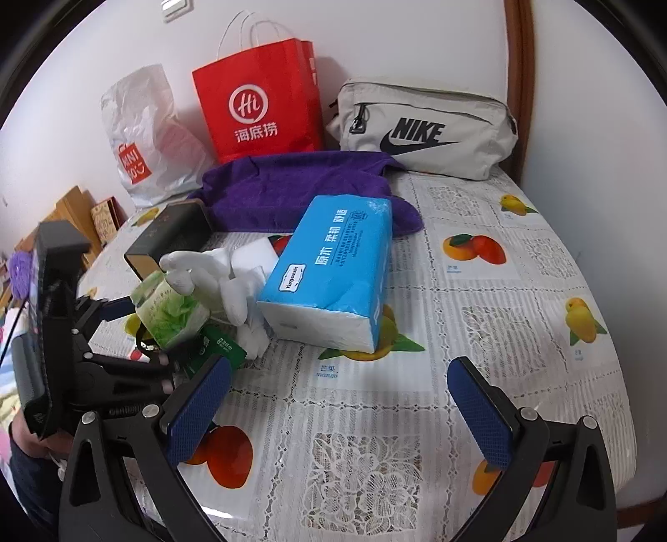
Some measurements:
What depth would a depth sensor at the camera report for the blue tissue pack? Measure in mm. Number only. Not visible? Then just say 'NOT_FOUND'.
196

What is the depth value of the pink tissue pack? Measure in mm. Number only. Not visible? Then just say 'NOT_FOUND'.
NOT_FOUND

